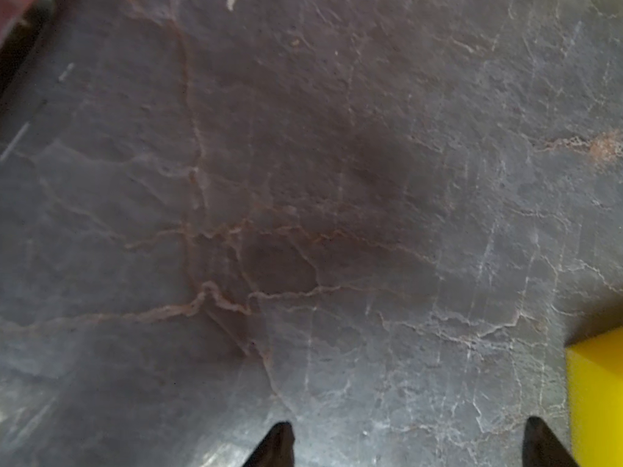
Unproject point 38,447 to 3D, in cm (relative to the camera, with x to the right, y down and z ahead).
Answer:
(-6.0, 4.6, 11.6)

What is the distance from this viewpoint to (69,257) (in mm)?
113

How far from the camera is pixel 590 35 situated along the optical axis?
0.447 feet

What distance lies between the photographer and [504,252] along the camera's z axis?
0.452 ft

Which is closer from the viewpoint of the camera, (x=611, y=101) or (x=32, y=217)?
(x=32, y=217)

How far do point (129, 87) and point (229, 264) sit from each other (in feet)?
0.154

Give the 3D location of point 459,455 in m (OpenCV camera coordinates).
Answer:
(0.053, 0.073, 0.142)

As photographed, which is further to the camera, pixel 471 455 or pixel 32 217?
pixel 471 455

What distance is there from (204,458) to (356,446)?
0.043 metres

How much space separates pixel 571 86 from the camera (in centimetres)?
13.7

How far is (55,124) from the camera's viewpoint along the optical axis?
0.109 metres

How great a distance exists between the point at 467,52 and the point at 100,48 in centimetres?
10.2

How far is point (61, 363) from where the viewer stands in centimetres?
11.5

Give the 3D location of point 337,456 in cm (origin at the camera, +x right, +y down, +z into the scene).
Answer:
(0.9, 6.4, 13.2)

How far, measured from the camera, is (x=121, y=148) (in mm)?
112

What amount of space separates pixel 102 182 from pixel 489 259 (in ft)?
0.378

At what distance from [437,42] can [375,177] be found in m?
0.046

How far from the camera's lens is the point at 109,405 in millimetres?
118

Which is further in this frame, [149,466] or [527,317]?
[527,317]

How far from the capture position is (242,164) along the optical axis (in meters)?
0.117

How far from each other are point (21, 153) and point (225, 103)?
0.044 meters
